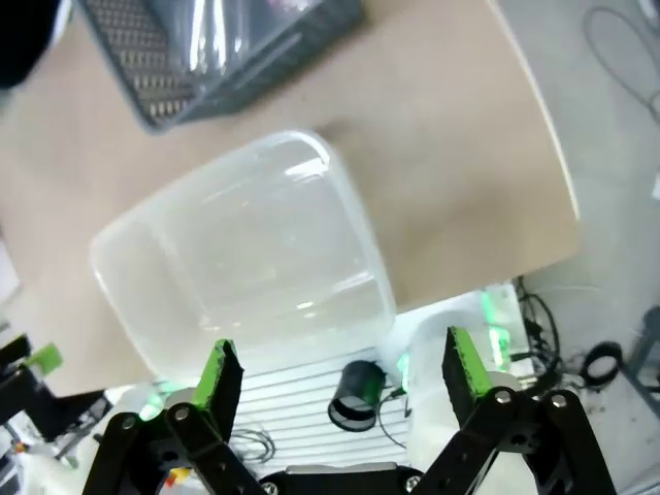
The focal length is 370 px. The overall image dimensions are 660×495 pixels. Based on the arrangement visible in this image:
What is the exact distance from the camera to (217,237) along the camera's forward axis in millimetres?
459

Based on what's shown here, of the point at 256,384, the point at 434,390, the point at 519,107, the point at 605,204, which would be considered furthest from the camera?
the point at 605,204

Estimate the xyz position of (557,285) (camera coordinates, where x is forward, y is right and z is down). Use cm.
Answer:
(107.9, 73.1, 10.2)

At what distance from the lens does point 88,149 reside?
1.551 ft

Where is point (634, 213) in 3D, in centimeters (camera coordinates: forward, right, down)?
(93.4, 97.4, -13.0)

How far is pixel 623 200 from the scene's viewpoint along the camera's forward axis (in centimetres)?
93.4

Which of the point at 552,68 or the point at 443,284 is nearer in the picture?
the point at 443,284

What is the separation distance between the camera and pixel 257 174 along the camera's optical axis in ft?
1.375

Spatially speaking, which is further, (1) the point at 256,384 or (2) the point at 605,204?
(2) the point at 605,204

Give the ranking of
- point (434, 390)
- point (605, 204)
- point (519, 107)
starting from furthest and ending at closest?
point (605, 204)
point (434, 390)
point (519, 107)

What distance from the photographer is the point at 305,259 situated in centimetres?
43.8

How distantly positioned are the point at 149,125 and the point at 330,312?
0.962 ft

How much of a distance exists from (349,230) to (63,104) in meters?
0.513

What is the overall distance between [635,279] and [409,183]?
115.2 centimetres

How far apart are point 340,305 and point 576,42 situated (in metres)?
1.065

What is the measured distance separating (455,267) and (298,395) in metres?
0.437

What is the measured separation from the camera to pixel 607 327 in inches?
42.14

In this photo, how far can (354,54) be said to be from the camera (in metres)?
0.350

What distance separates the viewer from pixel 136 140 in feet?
1.465

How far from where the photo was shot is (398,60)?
342mm

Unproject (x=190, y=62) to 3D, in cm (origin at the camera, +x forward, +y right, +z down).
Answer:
(39.4, -17.8, -23.5)

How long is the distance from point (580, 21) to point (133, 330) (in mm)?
1324

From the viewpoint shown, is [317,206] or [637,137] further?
[637,137]
